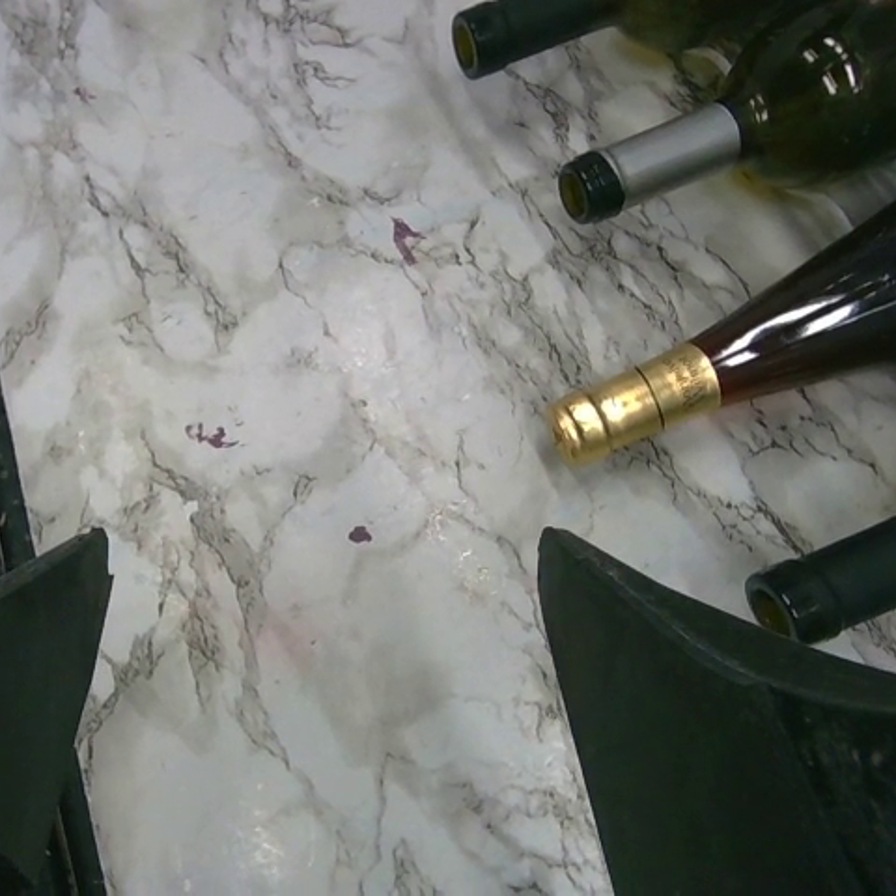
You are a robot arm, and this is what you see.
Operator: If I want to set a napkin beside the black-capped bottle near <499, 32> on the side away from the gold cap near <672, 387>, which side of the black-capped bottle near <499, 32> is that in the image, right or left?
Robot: left
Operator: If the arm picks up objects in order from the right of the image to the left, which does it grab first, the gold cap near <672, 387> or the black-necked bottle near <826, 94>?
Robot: the black-necked bottle
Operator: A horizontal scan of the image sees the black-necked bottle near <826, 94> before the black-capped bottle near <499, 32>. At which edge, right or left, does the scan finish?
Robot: left
